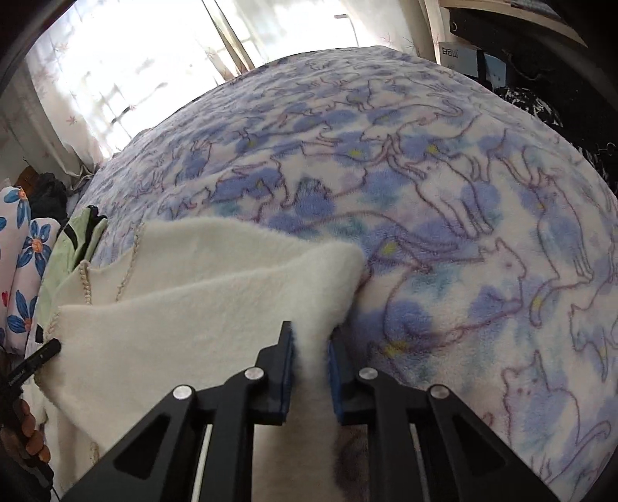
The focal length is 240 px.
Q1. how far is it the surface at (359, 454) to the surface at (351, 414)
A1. 6.8 centimeters.

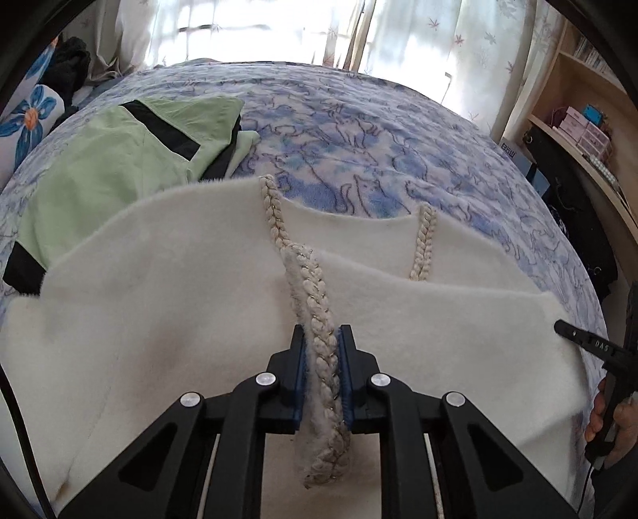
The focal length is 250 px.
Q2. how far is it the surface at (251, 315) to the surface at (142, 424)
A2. 10.7 centimeters.

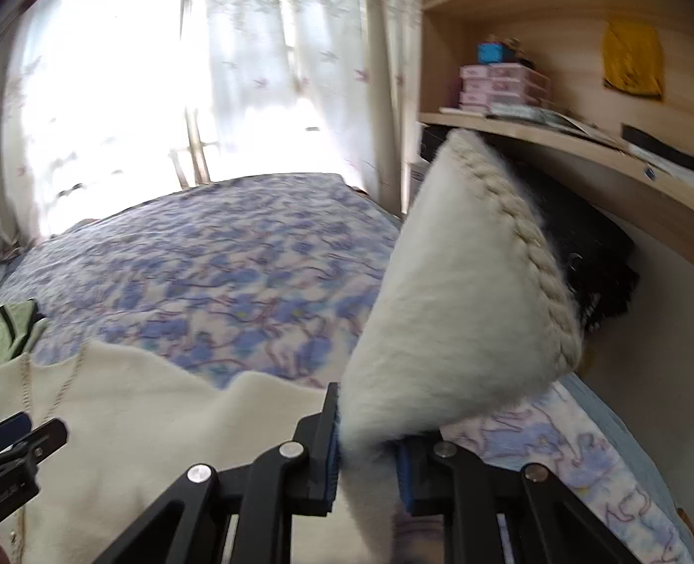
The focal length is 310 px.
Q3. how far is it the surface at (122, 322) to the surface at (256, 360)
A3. 28.0 centimeters.

